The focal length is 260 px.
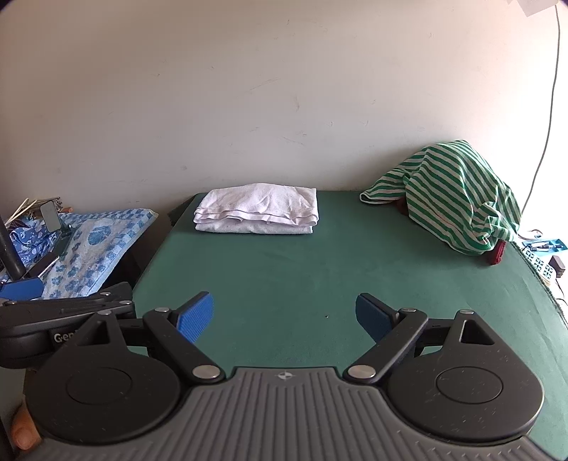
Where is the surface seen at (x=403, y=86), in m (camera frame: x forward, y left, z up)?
(0.509, -0.271, 0.331)

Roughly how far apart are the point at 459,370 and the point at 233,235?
487mm

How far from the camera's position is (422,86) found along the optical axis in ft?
1.644

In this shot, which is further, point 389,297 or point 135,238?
point 135,238

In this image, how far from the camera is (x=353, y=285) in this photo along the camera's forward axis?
391 millimetres

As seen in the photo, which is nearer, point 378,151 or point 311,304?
point 311,304

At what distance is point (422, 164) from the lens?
21.02 inches

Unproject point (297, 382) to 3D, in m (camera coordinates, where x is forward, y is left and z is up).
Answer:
(0.053, -0.003, -0.035)

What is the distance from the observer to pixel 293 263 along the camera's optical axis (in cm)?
44.2

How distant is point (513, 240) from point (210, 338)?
1.819 ft

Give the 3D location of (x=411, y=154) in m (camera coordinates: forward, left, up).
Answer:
(0.594, -0.313, 0.187)

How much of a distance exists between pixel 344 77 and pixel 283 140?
207mm

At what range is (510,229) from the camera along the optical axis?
0.374 meters

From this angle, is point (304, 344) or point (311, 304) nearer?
point (304, 344)

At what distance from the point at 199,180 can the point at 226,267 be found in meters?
0.325

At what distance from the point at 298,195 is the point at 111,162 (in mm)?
556

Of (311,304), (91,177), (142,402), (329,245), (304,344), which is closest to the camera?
(142,402)

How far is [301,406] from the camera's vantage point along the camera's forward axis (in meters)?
0.045

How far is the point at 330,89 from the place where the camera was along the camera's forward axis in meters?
0.531

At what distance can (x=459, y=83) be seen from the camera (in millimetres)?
478

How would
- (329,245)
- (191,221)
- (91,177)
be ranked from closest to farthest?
(329,245) → (191,221) → (91,177)

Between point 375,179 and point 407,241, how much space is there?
0.729ft

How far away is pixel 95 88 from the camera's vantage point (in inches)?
20.30
